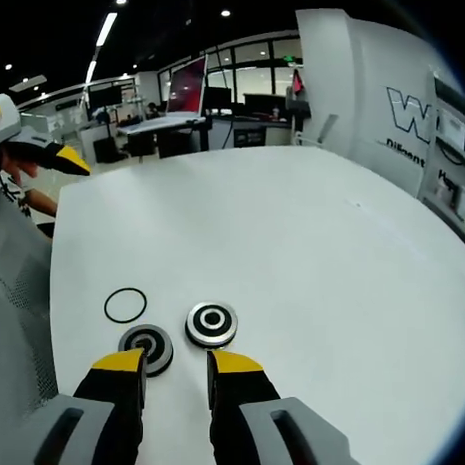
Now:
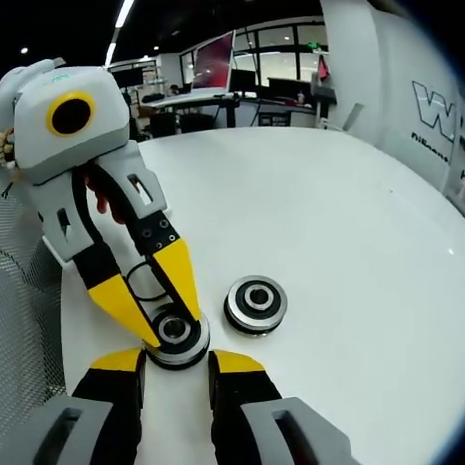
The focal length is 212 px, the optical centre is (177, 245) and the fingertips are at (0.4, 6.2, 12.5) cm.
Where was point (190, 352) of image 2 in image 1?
[155, 364]
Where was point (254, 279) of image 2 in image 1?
[209, 304]
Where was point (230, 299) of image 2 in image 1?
[189, 321]
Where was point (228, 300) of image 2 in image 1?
[187, 321]
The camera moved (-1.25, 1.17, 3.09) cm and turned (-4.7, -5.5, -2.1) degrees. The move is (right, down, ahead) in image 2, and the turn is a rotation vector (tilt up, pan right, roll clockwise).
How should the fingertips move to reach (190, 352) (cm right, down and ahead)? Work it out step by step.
Same point in image 1: (155, 364)
Lens distortion: too large to triangulate
Depth ≈ 11.1 cm
Right of the camera ≈ 0.7 cm
Down from the camera ≈ 6.2 cm
From the fingertips = (right, down, depth) - fingertips = (0.7, 6.2, 11.1) - (0.4, 6.2, 12.5) = (0.3, 0.0, -1.4) cm
Would the fingertips close on that exact spot? yes
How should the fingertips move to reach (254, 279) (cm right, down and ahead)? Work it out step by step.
Same point in image 1: (209, 304)
Lens distortion: too large to triangulate
Depth ≈ 14.3 cm
Right of the camera ≈ 5.5 cm
Down from the camera ≈ 2.4 cm
From the fingertips = (right, down, depth) - fingertips = (5.5, 2.4, 14.3) - (0.4, 6.2, 12.5) = (5.1, -3.8, 1.8) cm
Would the fingertips close on that exact spot? no
